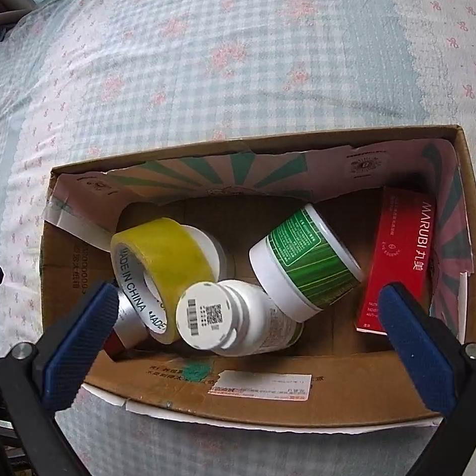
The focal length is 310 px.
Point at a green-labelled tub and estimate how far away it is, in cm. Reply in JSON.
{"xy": [306, 261], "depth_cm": 18.7}
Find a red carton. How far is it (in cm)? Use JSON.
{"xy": [399, 261], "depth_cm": 19.1}
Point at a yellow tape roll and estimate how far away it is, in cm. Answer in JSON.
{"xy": [160, 263], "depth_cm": 19.8}
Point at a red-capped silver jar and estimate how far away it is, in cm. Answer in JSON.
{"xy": [126, 323], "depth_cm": 23.1}
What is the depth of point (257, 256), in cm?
20.6
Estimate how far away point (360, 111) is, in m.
0.262
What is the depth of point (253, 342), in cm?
16.9
